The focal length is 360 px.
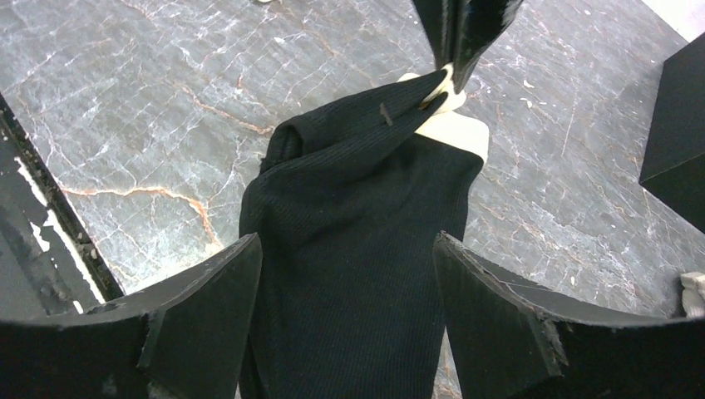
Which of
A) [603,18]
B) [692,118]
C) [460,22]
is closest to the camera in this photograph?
[460,22]

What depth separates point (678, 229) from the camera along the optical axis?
0.307m

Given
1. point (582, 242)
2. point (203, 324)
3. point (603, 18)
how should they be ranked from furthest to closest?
1. point (603, 18)
2. point (582, 242)
3. point (203, 324)

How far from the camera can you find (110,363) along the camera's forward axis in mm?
56

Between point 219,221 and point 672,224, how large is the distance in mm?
367

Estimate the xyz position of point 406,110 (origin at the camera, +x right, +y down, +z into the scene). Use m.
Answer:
(0.031, -0.049, 0.198)

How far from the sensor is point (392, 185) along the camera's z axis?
0.224 meters

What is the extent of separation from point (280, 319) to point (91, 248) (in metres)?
0.095

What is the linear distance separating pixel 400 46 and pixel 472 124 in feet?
0.298

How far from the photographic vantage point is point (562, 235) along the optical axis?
26.2cm

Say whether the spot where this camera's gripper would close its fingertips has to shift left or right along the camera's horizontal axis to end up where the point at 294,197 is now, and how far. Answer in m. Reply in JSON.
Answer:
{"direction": "left", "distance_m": 0.028}

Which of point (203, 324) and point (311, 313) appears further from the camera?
point (311, 313)

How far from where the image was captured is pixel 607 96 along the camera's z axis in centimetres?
36.6

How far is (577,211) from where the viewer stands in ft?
0.912

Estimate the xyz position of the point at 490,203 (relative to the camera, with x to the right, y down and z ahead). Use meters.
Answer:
(0.099, 0.002, 0.255)

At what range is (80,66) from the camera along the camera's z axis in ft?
0.671

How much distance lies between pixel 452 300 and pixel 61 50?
249 millimetres

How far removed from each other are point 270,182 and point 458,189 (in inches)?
5.10

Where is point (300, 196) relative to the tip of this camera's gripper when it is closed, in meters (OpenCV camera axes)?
(-0.025, -0.019, 0.041)

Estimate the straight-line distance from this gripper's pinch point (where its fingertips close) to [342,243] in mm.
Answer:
52

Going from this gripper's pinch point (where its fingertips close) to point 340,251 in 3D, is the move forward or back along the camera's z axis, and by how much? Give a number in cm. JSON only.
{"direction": "forward", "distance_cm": 4.9}

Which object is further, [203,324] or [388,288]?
[388,288]

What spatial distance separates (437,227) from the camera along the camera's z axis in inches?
8.88

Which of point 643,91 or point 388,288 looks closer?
point 388,288

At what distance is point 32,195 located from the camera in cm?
16.8

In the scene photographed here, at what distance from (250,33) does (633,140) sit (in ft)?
1.191

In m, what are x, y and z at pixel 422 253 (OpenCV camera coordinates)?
(0.043, 0.031, 0.214)
